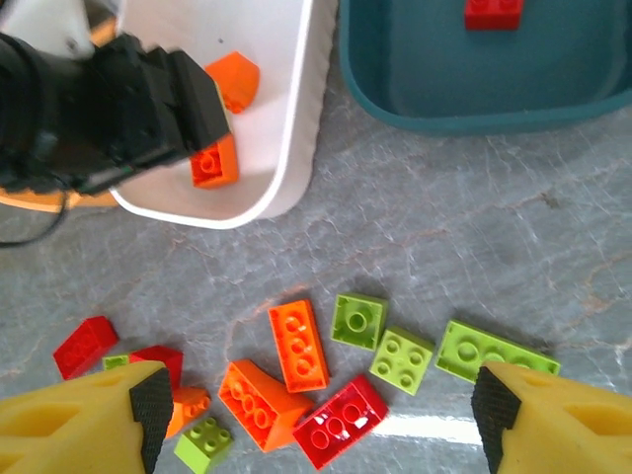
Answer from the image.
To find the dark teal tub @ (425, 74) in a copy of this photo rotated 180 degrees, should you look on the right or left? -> left
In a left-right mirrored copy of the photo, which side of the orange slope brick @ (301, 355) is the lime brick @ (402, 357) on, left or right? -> left
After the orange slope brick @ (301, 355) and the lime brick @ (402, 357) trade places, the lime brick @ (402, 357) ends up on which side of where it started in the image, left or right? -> left
